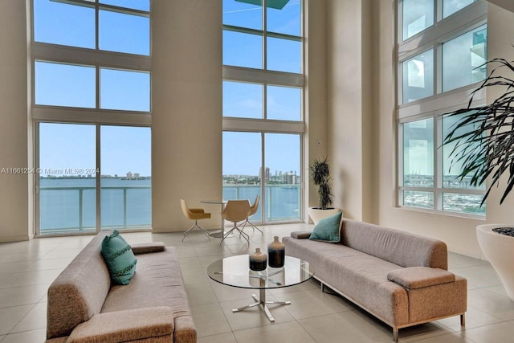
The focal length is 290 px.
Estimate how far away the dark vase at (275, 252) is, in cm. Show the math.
Edge pixels: (276, 235), (276, 268)
Actual span ≈ 32.2 cm
Span in pixels = 268 - 235 = 33 px
Depth = focal length × actual span / span in pixels = 290 × 32.2 / 33 = 283.0 cm
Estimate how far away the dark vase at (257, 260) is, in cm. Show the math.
Edge pixels: (257, 247), (257, 271)
Actual span ≈ 23.0 cm
Span in pixels = 271 - 247 = 24 px
Depth = focal length × actual span / span in pixels = 290 × 23.0 / 24 = 277.9 cm
